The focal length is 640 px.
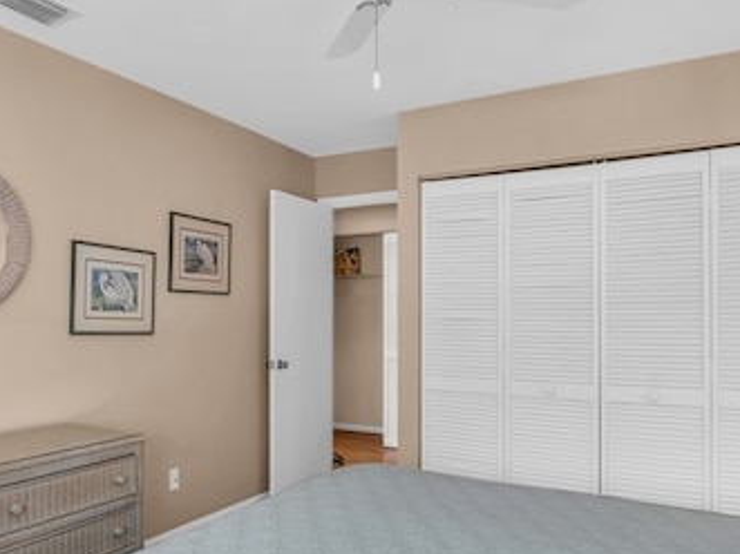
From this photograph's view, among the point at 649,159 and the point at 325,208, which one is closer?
the point at 649,159

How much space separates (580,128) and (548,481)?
1843 millimetres

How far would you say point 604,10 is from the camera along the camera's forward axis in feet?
9.09

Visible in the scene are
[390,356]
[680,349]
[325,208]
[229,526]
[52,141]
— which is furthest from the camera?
[390,356]

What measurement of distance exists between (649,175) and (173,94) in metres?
2.49

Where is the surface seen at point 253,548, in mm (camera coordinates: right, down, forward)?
(-305, 703, 1606)

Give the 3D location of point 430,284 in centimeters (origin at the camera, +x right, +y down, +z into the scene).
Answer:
(32, 5, 382)

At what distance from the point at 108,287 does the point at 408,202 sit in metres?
1.80

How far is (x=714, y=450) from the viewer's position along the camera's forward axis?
10.6 ft

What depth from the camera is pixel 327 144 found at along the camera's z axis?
461 centimetres

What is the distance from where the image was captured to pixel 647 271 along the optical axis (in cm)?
340

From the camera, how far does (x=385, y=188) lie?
463 centimetres

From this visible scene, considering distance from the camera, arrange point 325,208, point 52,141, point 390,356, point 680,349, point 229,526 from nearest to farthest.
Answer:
point 229,526 < point 52,141 < point 680,349 < point 325,208 < point 390,356

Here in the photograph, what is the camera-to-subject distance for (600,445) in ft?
11.3

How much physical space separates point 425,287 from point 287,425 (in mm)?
1303

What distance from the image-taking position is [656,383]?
3356mm

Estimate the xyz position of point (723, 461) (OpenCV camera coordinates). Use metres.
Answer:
(1.62, 0.87, 3.23)

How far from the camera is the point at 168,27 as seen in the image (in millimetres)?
2676

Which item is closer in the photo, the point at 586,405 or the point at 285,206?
the point at 586,405

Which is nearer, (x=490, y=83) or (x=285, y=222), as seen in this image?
(x=490, y=83)

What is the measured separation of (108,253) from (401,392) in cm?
183

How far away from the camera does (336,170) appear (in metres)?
4.87

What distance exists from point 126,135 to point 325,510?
7.21 feet
